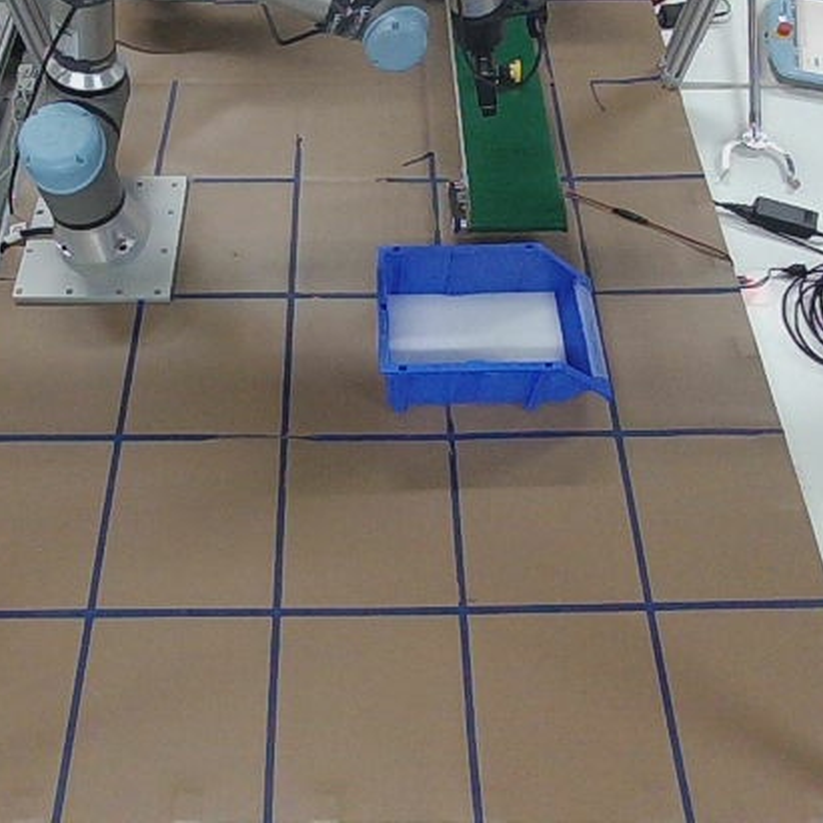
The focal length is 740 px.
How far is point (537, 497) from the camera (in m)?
1.01
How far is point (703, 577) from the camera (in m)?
0.96
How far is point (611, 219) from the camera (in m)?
1.25
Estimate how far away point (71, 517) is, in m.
1.01
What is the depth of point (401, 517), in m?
1.00
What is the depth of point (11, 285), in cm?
118.6
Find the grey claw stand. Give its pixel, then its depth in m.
(755, 139), 1.418 m
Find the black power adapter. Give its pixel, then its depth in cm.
(803, 221), 131.8 cm
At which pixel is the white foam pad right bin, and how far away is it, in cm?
(441, 327), 111.6 cm
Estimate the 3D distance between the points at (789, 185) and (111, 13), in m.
1.21
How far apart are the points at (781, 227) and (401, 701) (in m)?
1.03
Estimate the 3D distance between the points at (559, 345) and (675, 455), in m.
0.22
